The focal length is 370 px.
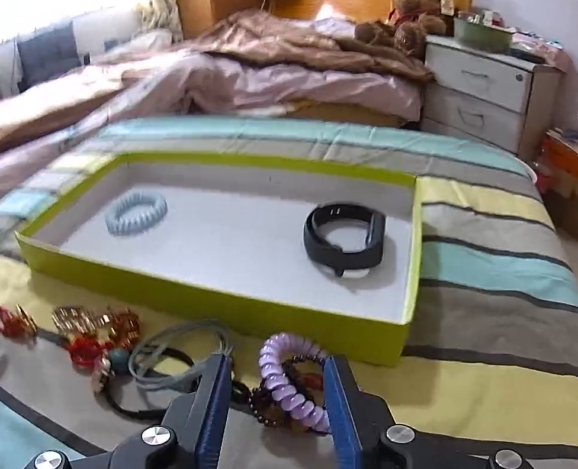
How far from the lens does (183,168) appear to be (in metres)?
0.326

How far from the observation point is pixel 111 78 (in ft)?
4.198

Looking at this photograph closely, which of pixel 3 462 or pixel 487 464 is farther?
pixel 3 462

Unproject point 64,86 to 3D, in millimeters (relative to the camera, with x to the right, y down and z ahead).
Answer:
(-1036, -734, 1379)

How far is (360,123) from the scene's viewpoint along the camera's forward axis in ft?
3.642

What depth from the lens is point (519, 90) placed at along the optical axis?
88.5 cm

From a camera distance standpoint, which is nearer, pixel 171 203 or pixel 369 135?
pixel 171 203

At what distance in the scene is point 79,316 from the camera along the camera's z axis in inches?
7.62

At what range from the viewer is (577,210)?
3.389 ft

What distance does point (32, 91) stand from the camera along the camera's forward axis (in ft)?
4.923

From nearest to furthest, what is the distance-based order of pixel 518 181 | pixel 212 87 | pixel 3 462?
pixel 3 462 < pixel 518 181 < pixel 212 87

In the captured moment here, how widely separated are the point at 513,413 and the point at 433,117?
1.238 metres

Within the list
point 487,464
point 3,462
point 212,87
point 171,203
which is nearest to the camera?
point 487,464

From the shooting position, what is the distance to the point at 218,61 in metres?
0.891

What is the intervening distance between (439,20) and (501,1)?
1.282ft

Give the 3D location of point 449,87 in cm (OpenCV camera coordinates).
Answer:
(54.3, -50.9, 108.4)

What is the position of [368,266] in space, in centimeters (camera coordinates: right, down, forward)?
(4.8, 1.9, 21.9)

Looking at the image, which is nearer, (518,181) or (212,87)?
(518,181)

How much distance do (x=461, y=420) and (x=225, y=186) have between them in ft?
0.847

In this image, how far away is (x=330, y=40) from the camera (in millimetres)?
1265

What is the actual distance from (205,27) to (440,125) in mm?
1834

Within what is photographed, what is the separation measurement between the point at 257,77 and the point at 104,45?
2.224 metres

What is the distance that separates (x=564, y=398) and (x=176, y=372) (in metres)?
0.211
